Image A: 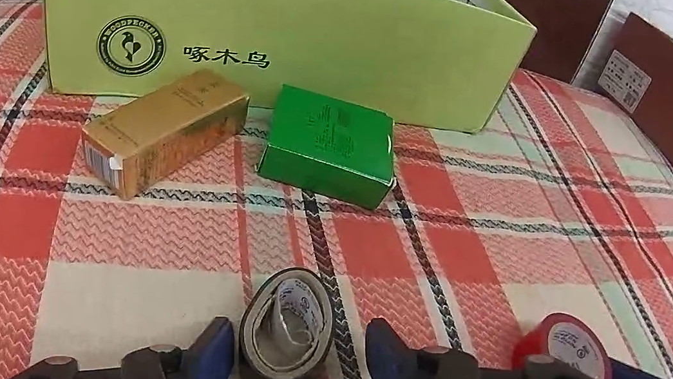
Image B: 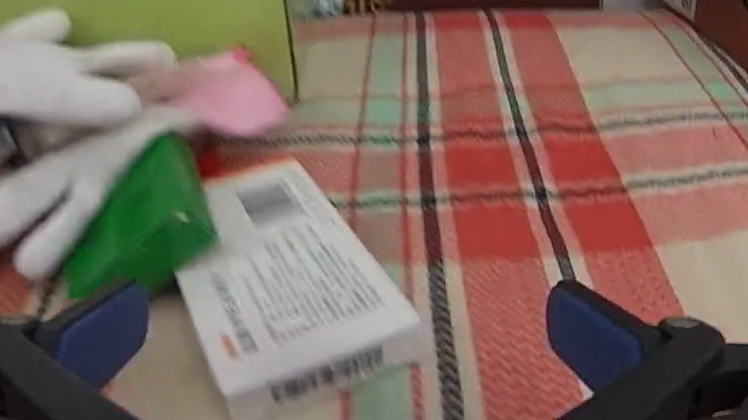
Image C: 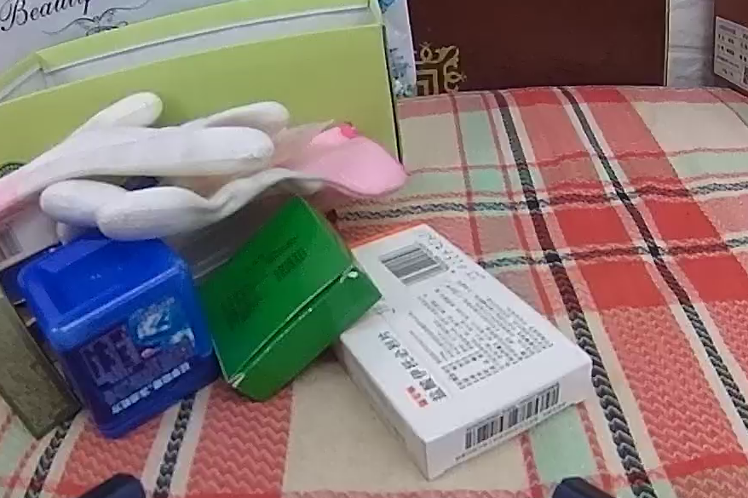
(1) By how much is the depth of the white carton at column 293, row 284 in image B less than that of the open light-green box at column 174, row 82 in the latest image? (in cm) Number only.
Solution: 10.0
